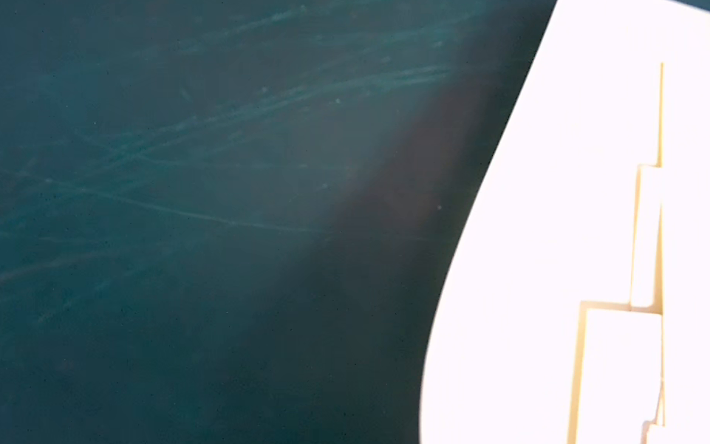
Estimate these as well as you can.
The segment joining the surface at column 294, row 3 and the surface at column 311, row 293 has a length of 5.5 centimeters.
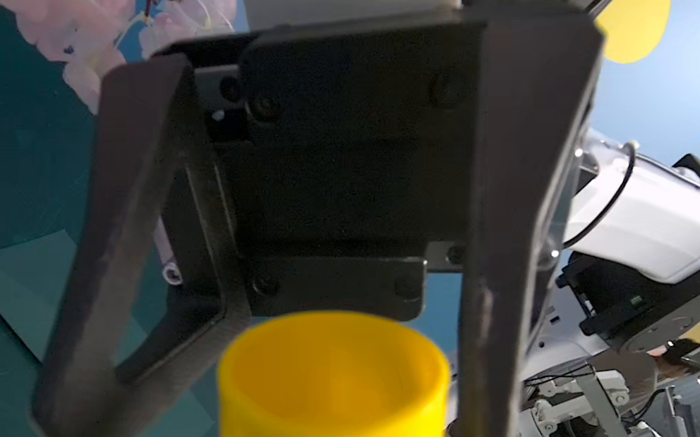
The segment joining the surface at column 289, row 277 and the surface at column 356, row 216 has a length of 2.4 centimeters.
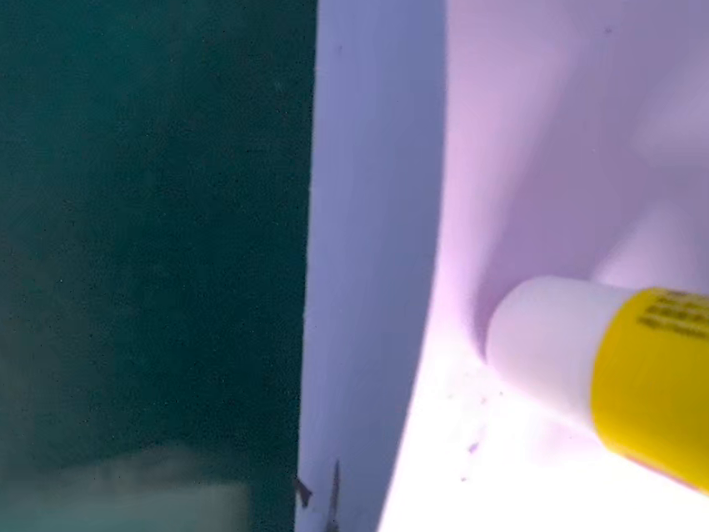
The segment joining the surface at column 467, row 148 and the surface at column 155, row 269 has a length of 5.4 centimeters.
